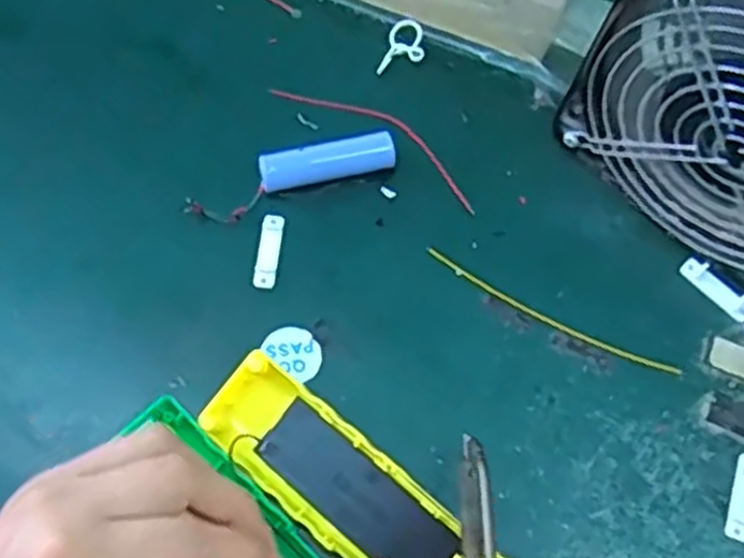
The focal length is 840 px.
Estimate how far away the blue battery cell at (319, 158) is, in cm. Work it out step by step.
Opposite edges: (259, 175), (395, 147)
True span ≈ 6.8 cm
Span in the image = sqrt((395 - 259)^2 + (175 - 147)^2) = 139 px
Distance = focal length * true span / span in the image = 840 * 6.8 / 139 = 41.1 cm
